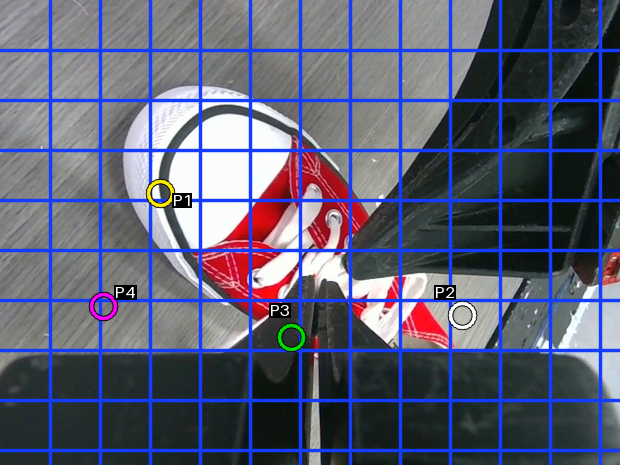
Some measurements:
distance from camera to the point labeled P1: 155 mm
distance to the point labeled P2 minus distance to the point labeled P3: 253 mm
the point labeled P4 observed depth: 190 mm
